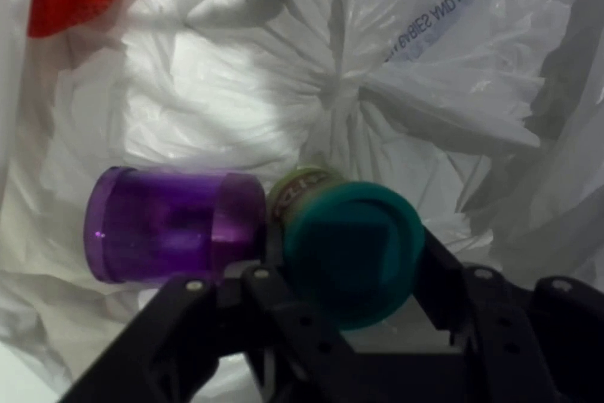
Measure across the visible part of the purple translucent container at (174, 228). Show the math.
Actual size ≈ 5.9 cm
Opposite edges: (84, 225), (264, 227)
Apparent size = √((264 - 84)² + (227 - 225)²) = 180 px
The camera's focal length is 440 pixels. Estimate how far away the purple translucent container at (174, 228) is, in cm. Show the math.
Depth = focal length × actual size / apparent size = 440 × 5.9 / 180 = 14.4 cm
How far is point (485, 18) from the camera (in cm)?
17.3
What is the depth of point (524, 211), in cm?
18.4
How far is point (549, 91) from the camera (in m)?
0.182
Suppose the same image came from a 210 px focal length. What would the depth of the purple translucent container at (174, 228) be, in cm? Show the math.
Depth = focal length × actual size / apparent size = 210 × 5.9 / 180 = 6.9 cm
